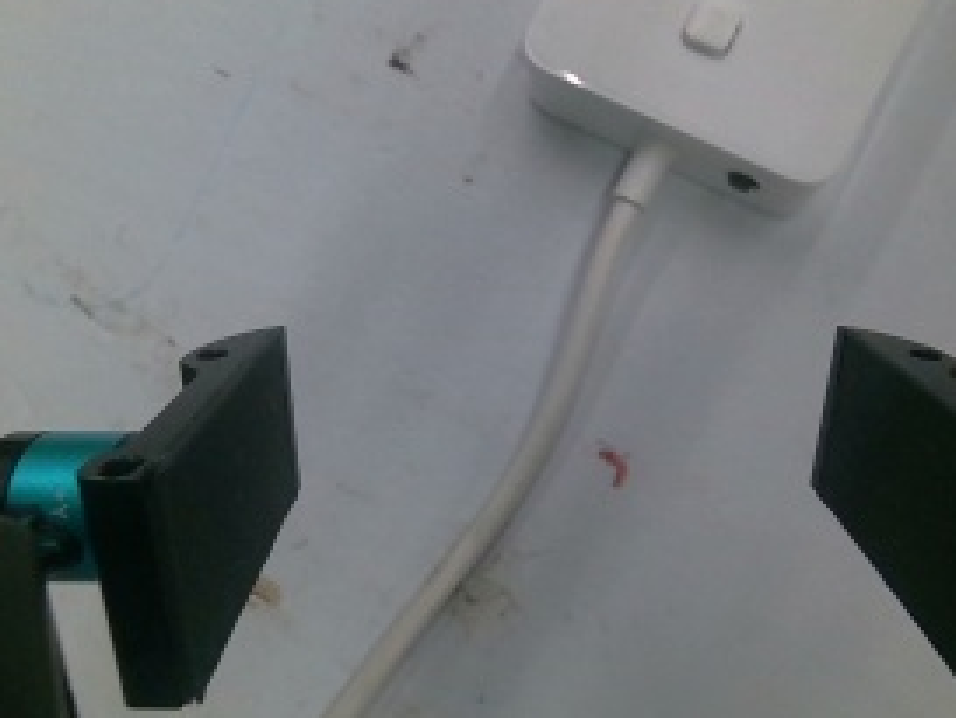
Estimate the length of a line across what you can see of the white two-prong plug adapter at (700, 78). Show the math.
Physical size ~ 8.5 cm
Opposite edges: (537, 78), (887, 78)
Size in pixels = 887 - 537 = 350 px
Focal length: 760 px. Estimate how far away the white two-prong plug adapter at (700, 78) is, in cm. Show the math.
Depth = focal length * physical size / size in pixels = 760 * 8.5 / 350 = 18.5 cm
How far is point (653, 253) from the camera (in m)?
0.21
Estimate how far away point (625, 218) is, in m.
0.20
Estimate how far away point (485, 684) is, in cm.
21.4
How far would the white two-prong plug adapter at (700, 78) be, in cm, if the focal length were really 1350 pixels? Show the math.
Depth = focal length * physical size / size in pixels = 1350 * 8.5 / 350 = 32.8 cm
